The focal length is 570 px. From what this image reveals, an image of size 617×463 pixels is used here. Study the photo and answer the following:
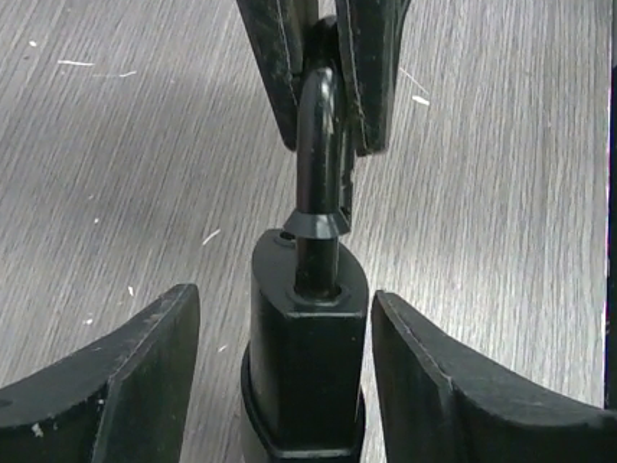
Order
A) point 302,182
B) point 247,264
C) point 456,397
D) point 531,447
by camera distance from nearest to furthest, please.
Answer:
point 531,447 → point 456,397 → point 302,182 → point 247,264

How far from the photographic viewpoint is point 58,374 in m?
0.085

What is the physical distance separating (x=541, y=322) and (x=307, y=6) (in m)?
0.191

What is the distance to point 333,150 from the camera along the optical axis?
0.104m

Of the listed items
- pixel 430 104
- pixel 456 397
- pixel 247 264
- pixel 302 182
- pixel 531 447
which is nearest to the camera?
pixel 531 447

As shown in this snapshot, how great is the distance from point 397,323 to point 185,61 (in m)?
0.209

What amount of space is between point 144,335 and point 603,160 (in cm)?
25.2

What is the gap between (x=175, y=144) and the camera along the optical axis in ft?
0.856

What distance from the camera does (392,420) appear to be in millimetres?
115

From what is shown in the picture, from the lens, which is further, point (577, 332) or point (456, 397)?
point (577, 332)

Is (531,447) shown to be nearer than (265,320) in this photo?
Yes

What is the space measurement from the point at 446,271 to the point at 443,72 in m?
0.107

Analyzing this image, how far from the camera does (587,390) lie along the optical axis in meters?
0.236

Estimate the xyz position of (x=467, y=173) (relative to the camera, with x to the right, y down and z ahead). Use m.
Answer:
(0.075, -0.027, 0.269)

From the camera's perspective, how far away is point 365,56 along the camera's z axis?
0.098m

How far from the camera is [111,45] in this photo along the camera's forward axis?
278mm

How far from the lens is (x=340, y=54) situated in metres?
0.098

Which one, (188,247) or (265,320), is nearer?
(265,320)

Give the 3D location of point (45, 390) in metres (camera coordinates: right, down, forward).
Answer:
(-0.037, 0.022, 0.078)

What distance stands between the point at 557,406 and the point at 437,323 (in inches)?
6.65

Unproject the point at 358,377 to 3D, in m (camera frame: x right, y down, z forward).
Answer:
(0.010, 0.029, 0.112)

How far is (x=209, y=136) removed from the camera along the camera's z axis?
264 mm

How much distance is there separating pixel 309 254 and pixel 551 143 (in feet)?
0.705
